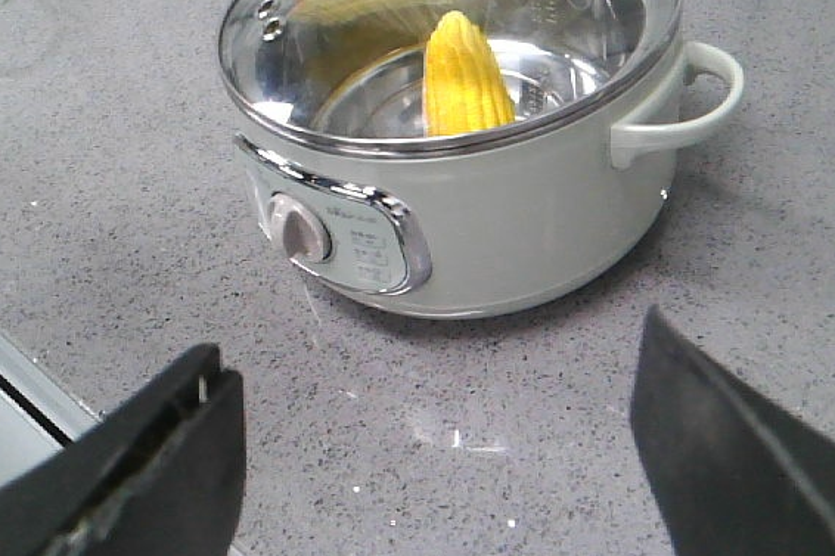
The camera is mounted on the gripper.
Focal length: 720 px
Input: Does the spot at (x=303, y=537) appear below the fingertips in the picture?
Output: yes
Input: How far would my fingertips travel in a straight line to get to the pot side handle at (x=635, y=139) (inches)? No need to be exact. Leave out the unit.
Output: 9
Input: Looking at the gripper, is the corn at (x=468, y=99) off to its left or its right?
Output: right
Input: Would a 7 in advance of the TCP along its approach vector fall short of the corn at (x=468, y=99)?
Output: yes
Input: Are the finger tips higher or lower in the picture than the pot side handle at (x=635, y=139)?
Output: lower
